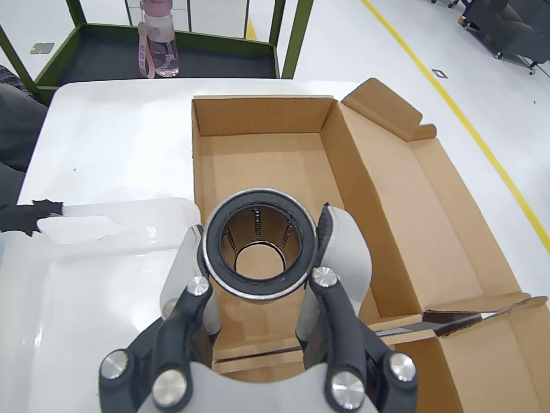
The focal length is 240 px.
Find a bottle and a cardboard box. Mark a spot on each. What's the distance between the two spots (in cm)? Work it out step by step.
Bottle: pixel (157, 26), depth ≈ 59.7 cm
Cardboard box: pixel (501, 405), depth ≈ 22.1 cm
Difference across the image ≈ 89.5 cm
Depth difference = 59.7 − 22.1 = 37.6 cm
Total distance = √(difference across the image² + depth difference²) = √(89.5² + 37.6²) = 97.1 cm
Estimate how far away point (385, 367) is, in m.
0.068
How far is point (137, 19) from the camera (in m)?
1.358
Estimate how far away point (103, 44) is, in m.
0.735
